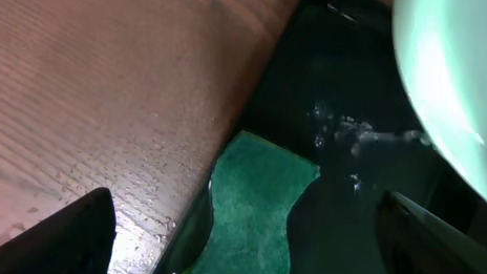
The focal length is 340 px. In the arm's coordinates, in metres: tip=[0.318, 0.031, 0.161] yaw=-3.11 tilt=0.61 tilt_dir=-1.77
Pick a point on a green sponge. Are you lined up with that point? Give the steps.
Green sponge: pixel (254, 204)
Where the gripper would land, going straight down: (212, 164)
Offset right in the image ≈ 0.029 m
Offset up in the image ≈ -0.027 m
Image right, in the arm's axes = (cos(yaw), sin(yaw)) = (cos(-3.11), sin(-3.11)) = (-1.000, -0.032)
Image up, in the arm's axes = (-sin(yaw), cos(yaw)) = (0.032, -1.000)
Move = offset right × image right + offset up × image up = 0.029 × (-1.000, -0.032) + (-0.027) × (0.032, -1.000) = (-0.030, 0.026) m
New position = tip + move = (0.318, 0.031) + (-0.030, 0.026) = (0.288, 0.057) m
Length of the move = √((-0.030)² + 0.026²) = 0.040 m
Lined up (within 0.02 m)? 0.040 ≥ 0.02, so no
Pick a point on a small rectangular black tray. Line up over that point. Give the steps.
Small rectangular black tray: pixel (327, 36)
Where the gripper would land, going straight down: (212, 164)
Offset right in the image ≈ 0.095 m
Offset up in the image ≈ 0.102 m
Image right, in the arm's axes = (cos(yaw), sin(yaw)) = (cos(-3.11), sin(-3.11)) = (-1.000, -0.032)
Image up, in the arm's axes = (-sin(yaw), cos(yaw)) = (0.032, -1.000)
Move = offset right × image right + offset up × image up = 0.095 × (-1.000, -0.032) + 0.102 × (0.032, -1.000) = (-0.092, -0.105) m
New position = tip + move = (0.318, 0.031) + (-0.092, -0.105) = (0.226, -0.074) m
Length of the move = √((-0.092)² + (-0.105)²) = 0.140 m
Already lined up (within 0.02 m)? 0.140 ≥ 0.02, so no
